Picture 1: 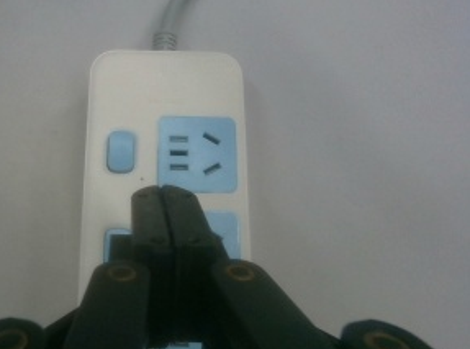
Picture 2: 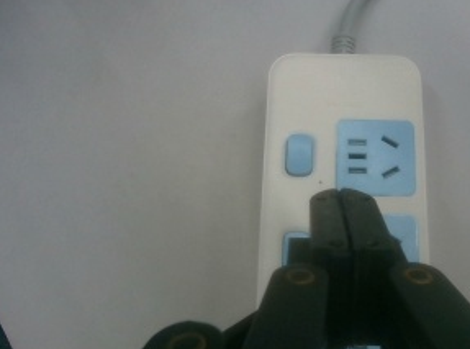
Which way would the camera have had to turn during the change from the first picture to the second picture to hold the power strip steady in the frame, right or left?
right

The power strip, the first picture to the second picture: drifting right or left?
right

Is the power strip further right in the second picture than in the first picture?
yes

